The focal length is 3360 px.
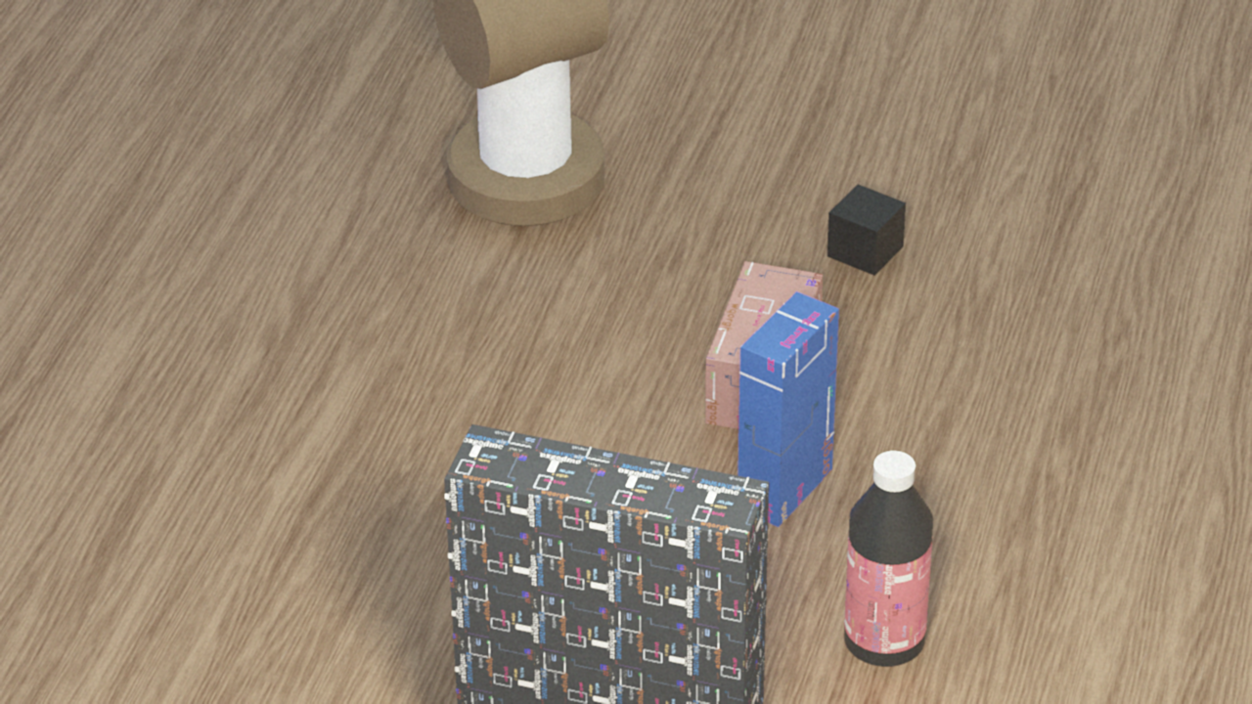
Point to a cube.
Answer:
(866,229)

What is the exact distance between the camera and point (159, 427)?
2789 mm

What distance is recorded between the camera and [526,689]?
2.38m

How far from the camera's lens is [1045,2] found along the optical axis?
3.25 meters

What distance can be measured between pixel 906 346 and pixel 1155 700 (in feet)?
1.47

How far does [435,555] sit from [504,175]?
1.497 ft

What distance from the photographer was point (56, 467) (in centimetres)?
275.2

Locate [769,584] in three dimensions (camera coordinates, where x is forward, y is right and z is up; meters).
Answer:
(2.640, 0.113, -0.182)

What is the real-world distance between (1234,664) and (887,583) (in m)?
0.28

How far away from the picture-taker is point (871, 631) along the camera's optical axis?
2549 millimetres

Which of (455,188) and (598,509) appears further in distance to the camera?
(455,188)

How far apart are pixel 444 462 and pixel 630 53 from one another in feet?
1.97

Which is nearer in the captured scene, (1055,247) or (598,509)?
(598,509)

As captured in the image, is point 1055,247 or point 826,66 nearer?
point 1055,247

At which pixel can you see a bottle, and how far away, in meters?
(888, 566), 2.502 meters

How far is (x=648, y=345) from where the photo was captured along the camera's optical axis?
286.4 centimetres

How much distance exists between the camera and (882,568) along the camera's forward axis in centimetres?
250.4

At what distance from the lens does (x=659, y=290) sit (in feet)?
9.58

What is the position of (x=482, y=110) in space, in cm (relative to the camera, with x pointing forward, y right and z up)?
(296.9, -12.7, 21.4)
